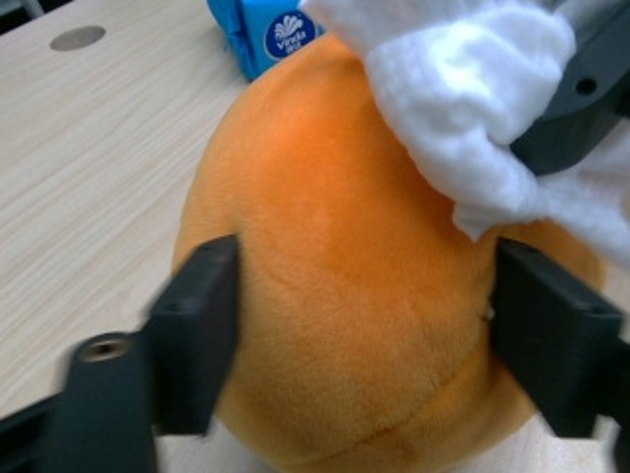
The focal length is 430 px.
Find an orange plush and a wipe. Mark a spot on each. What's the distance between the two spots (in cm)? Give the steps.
Orange plush: pixel (373, 389), depth ≈ 7.7 cm
Wipe: pixel (465, 58), depth ≈ 6.7 cm
Offset across the image ≈ 5.7 cm
Depth offset = 7.7 - 6.7 = 1.0 cm
Total distance = sqrt(offset across the image^2 + depth offset^2) = sqrt(5.7^2 + 1.0^2) = 5.8 cm
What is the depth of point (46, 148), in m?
0.28
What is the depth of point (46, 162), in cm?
26.9
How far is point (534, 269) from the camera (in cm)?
7.6
